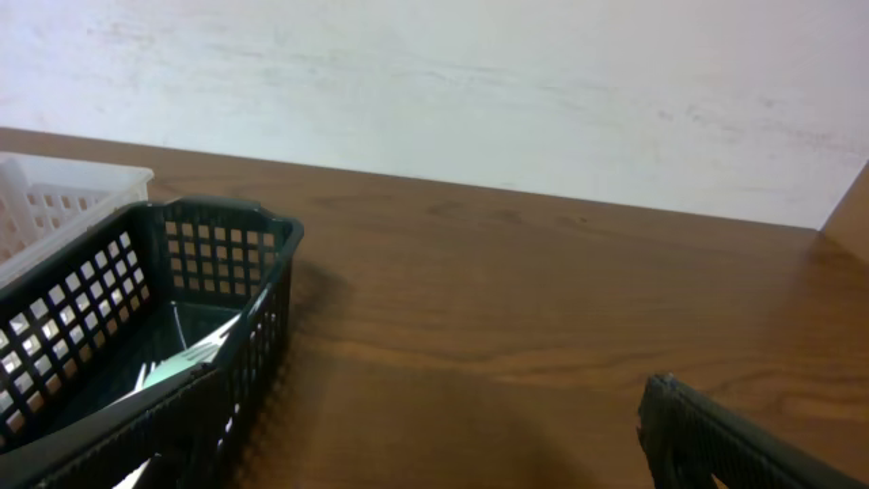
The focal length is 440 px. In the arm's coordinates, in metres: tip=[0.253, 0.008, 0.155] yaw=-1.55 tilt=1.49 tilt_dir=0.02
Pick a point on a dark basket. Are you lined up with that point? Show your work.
Dark basket: pixel (177, 269)
Where the gripper would land, going straight down: below the image
Gap right in the image ≈ -0.188 m
Gap up in the image ≈ 0.213 m
Image right, in the arm's axes = (cos(yaw), sin(yaw)) = (cos(-1.55), sin(-1.55)) = (0.021, -1.000)
Image up, in the arm's axes = (-sin(yaw), cos(yaw)) = (1.000, 0.021)
Move = gap right * image right + gap up * image up = -0.188 * (0.021, -1.000) + 0.213 * (1.000, 0.021) = (0.209, 0.192) m
Goal = tip + move = (0.253, 0.008) + (0.209, 0.192) = (0.462, 0.200) m
Distance to move = sqrt(0.209^2 + 0.192^2) = 0.284 m
Lined up (within 0.02 m)? 0.284 >= 0.02, so no
